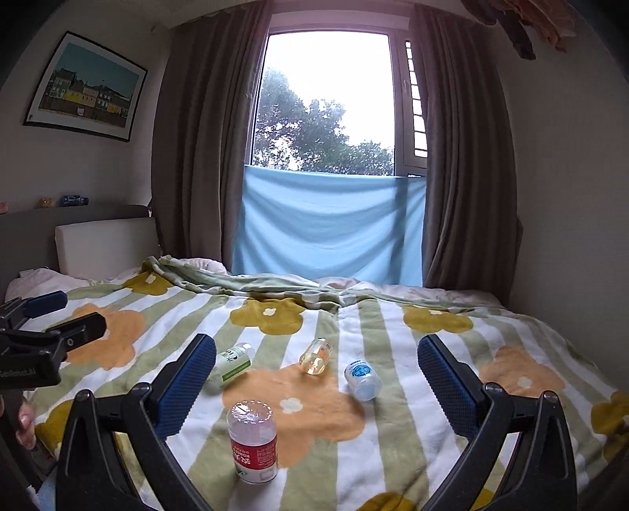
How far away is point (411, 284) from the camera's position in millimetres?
1295

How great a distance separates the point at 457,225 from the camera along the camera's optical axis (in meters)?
1.022

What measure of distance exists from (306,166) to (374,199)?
414mm

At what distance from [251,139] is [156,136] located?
0.596 metres

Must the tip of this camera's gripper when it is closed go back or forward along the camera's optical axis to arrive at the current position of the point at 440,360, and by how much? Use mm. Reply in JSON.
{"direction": "back", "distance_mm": 39}

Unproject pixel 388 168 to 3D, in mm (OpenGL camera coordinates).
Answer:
(431, 565, -1240)

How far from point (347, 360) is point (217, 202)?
94.2cm

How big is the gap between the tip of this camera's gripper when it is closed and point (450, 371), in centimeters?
7.4

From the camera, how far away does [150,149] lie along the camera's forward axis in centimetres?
108.0

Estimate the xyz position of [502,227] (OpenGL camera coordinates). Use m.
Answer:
(1.023, 0.220, -0.995)

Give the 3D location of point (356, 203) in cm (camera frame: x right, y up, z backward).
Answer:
(23.3, 35.1, -125.0)

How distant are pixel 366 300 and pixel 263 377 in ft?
1.546

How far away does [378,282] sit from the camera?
4.323 feet

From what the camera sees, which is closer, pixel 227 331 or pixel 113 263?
pixel 227 331

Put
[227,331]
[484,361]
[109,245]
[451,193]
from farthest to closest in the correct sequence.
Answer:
[451,193]
[109,245]
[227,331]
[484,361]

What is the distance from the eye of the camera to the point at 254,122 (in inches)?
47.01

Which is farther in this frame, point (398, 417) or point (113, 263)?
point (113, 263)

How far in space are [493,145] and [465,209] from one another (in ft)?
1.409

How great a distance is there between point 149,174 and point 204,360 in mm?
1493

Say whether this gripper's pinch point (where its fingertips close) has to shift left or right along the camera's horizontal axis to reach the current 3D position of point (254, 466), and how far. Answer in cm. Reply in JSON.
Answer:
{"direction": "left", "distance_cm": 7.6}

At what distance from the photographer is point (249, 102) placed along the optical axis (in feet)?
3.342

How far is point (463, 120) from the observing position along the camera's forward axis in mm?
886

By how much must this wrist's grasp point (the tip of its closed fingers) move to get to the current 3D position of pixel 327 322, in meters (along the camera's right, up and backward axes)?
(0.042, -0.128, -0.590)

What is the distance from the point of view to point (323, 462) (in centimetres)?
26.8

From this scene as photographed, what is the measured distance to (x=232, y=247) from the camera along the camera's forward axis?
4.082 feet

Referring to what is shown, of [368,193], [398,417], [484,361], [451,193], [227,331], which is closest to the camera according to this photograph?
[398,417]
